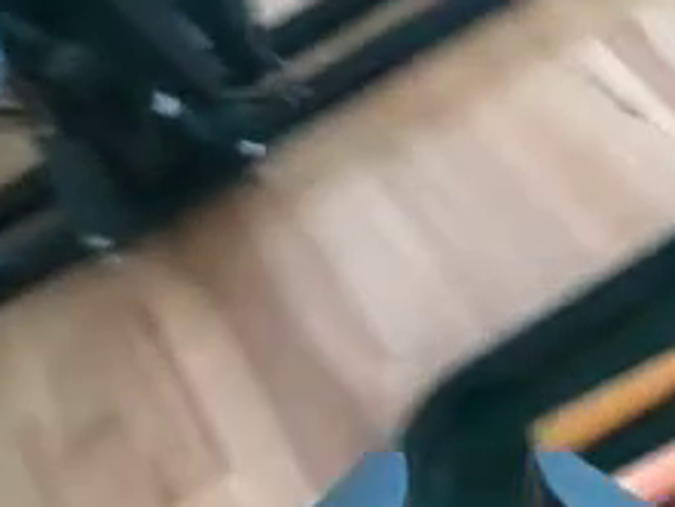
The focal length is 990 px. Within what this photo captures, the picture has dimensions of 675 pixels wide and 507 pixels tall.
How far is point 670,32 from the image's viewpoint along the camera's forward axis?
59.3cm

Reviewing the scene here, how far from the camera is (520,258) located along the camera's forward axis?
21.29 inches

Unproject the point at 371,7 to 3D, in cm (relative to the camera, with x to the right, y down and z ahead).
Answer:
(2.3, -15.9, 65.6)

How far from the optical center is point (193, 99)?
259mm

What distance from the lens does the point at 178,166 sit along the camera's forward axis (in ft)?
2.013

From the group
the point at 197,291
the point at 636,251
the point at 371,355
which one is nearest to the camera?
the point at 636,251

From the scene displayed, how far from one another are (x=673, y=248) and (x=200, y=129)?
0.289 metres

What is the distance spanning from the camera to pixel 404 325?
1.769 feet

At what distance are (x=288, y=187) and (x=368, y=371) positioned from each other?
0.139m

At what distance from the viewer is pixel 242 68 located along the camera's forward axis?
0.867 feet

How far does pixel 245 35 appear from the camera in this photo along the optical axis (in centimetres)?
26.4

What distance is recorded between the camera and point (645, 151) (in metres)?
0.554

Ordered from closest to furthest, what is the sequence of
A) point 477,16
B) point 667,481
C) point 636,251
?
point 667,481 → point 636,251 → point 477,16

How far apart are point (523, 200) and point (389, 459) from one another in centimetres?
47.5

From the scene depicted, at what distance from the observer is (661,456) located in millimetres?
453

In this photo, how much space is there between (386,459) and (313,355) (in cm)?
44.9

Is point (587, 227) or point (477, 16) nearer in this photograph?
point (587, 227)

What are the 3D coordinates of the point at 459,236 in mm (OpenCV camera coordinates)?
(70, -9, 560)

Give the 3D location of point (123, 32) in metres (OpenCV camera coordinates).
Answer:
(-0.053, -0.055, 0.256)

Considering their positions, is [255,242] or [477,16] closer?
[255,242]

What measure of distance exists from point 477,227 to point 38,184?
11.37 inches

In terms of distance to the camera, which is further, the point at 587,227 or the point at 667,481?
the point at 587,227

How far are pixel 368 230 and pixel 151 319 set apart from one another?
13.8cm
